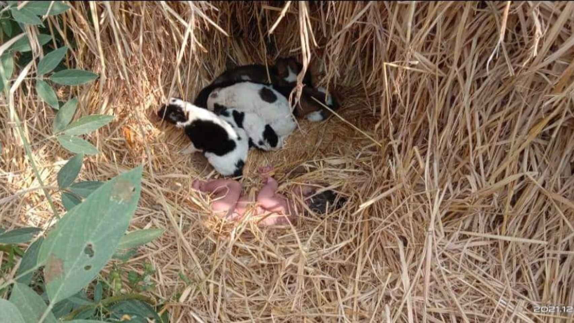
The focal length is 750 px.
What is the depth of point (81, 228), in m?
1.078
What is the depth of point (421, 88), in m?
1.489
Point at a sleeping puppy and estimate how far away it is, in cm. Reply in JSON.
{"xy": [209, 135], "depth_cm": 179.2}
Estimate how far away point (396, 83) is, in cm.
148.0
